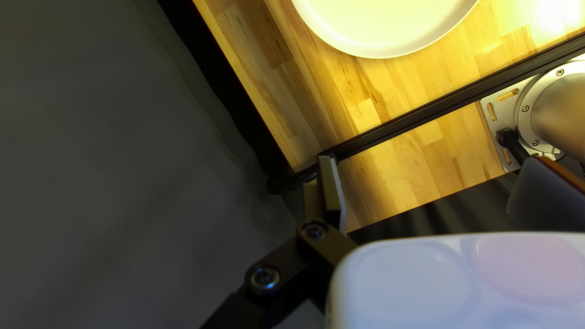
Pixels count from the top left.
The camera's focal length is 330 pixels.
Question: The point at x=466, y=194 nearer to the lens than the screws at pixel x=526, y=109? Answer yes or no.
Answer: No.

Question: Tell me which of the point at x=185, y=66 and the point at x=177, y=260 sits nearer to the lens.
Answer: The point at x=177, y=260 sits closer.

Question: Depth of the point at x=183, y=262 from the viewer, in mm? Roughly is fine.
Answer: Close to 373 mm.

Question: What is the true 3D distance from the point at x=311, y=17 to the screws at pixel x=526, y=109, in mm? Roughly is fine.
Answer: 311 mm

Question: what depth is the point at x=554, y=176 at
Measure in mm. Roughly is fine.
Answer: That's 124 mm.

Question: Using depth, how far is the point at x=466, y=194 from the point at x=177, y=260, in mm? Roughly is fine.
Answer: It comes to 435 mm.

Question: Which is farther away in this picture, the point at x=175, y=266 or the point at x=311, y=17?
Answer: Probably the point at x=311, y=17.

Question: Estimate, in the real 3D scene, the distance from the point at x=183, y=262 to the point at x=185, y=66. Measure in mm. Roughly is fine.
Answer: About 342 mm.

